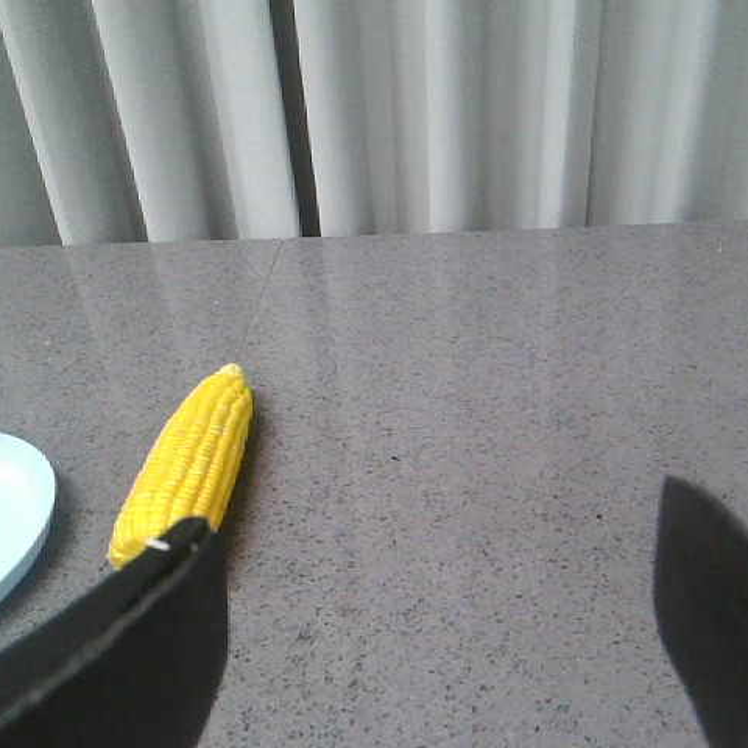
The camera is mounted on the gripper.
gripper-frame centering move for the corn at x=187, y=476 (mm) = left: 128, down: 123
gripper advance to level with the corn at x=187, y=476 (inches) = 9.7
